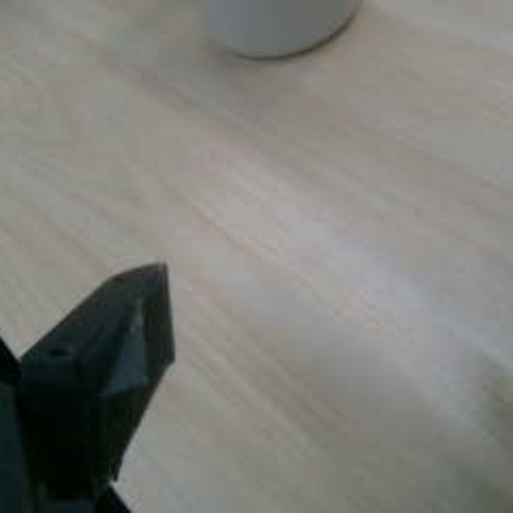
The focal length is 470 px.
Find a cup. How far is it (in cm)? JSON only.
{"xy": [261, 28], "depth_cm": 18.6}
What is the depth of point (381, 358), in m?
0.127
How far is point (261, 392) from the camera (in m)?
0.128
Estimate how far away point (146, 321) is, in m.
0.083
